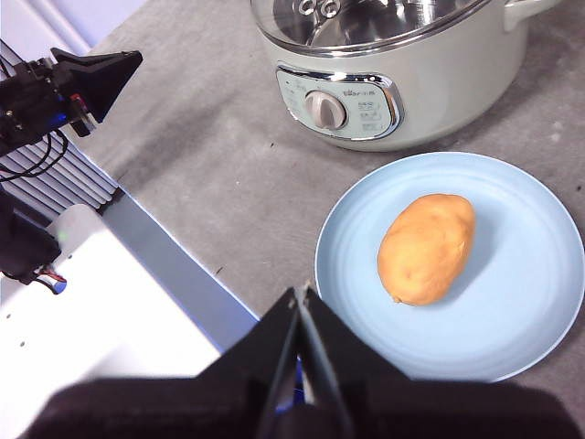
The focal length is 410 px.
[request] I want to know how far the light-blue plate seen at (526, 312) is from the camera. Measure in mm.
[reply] 303mm
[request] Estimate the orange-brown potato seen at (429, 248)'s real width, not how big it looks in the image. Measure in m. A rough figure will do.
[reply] 0.06m
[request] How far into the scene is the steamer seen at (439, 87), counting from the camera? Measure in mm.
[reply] 330mm
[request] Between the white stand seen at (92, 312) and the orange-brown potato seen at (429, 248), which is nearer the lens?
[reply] the orange-brown potato
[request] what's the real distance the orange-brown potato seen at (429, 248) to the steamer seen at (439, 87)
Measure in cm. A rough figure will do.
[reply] 13cm
